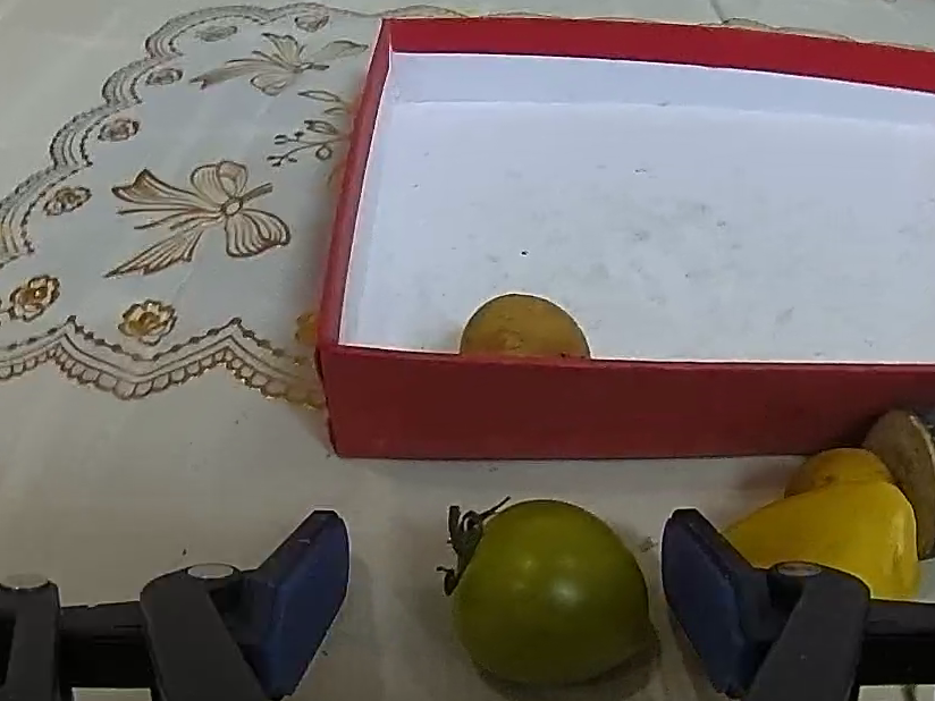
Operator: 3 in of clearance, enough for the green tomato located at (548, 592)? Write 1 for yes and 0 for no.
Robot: 1
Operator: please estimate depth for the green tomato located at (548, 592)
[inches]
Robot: Approximately 5.3 in.
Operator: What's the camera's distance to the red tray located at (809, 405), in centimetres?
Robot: Approximately 17.9 cm.
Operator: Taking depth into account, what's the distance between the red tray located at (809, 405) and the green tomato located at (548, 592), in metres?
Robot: Approximately 0.079 m.
